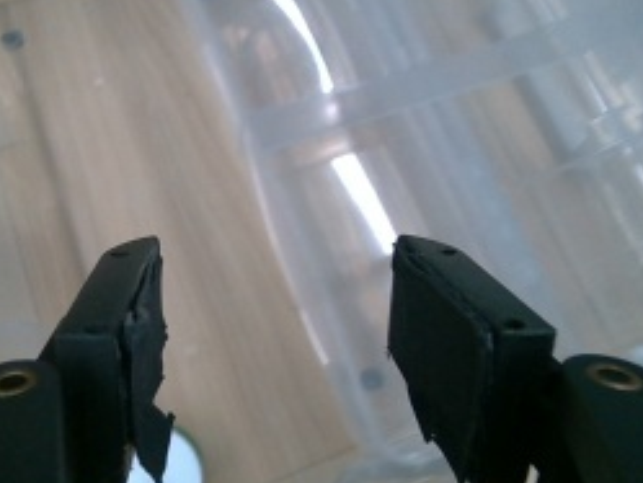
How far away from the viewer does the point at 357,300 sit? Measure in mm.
Roughly 301 mm.
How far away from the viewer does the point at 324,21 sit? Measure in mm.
Roughly 350 mm.
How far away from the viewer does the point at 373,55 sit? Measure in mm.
Roughly 350 mm.
